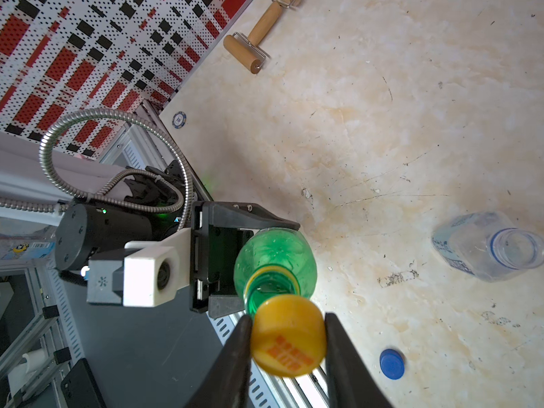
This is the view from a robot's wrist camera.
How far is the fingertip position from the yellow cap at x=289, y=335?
15 mm
